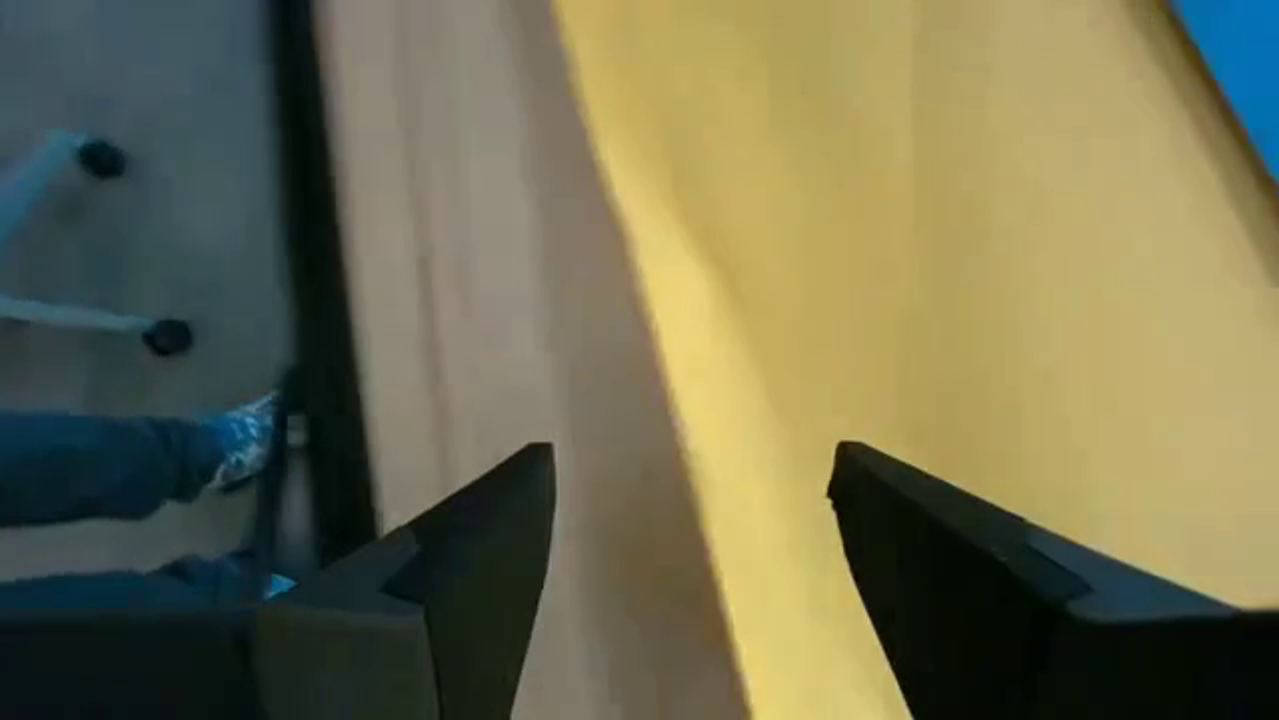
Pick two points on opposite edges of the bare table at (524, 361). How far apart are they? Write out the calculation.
True size ~ 7.9 cm
Opposite edges: (364, 402), (649, 330)
Size in the image = sqrt((649 - 364)**2 + (402 - 330)**2) = 294 px
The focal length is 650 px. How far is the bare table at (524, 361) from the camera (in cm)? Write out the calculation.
Distance = focal length * true size / size in the image = 650 * 7.9 / 294 = 17.5 cm
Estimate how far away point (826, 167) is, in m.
0.15
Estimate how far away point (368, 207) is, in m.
0.18
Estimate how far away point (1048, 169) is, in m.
0.14
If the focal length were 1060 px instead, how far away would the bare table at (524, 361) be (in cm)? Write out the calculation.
Distance = focal length * true size / size in the image = 1060 * 7.9 / 294 = 28.5 cm
